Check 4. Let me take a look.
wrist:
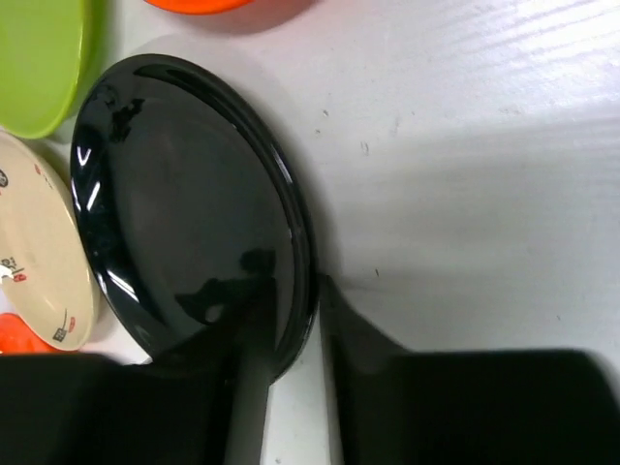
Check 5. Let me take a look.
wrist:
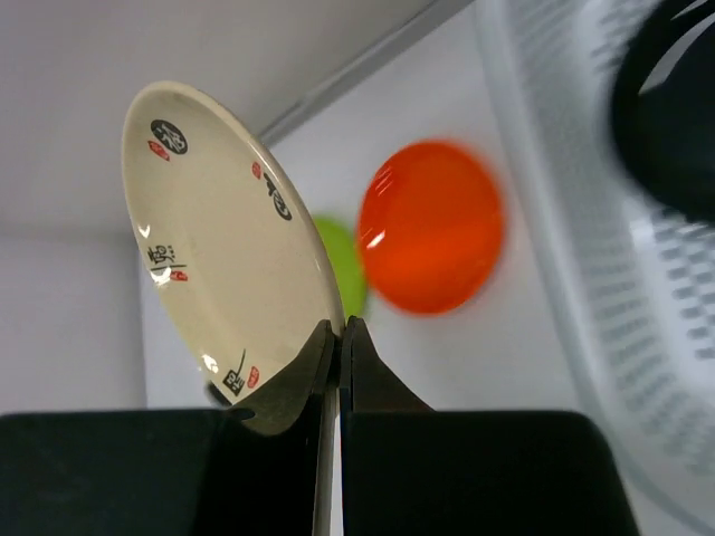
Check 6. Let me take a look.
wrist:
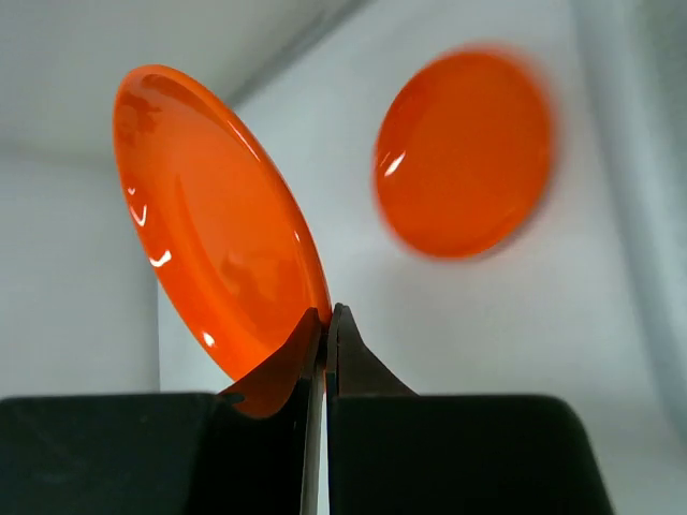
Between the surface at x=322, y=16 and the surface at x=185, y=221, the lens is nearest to the surface at x=185, y=221.
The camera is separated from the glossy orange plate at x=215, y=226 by 20cm.
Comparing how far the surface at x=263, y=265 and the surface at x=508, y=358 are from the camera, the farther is the surface at x=508, y=358.
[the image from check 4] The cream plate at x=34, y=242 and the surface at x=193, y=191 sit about 20cm from each other.
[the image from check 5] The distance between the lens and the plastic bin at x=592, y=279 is 23cm.
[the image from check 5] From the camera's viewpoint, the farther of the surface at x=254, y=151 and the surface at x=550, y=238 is the surface at x=550, y=238.
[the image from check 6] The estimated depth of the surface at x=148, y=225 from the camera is 23cm.
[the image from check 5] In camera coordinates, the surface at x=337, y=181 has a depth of 48cm.
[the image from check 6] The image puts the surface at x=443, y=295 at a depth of 33cm.
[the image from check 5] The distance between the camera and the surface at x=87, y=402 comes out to 81cm.
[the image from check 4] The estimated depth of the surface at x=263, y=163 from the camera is 13cm.
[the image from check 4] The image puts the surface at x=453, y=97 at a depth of 11cm.
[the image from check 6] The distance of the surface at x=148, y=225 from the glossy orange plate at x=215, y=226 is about 6cm.
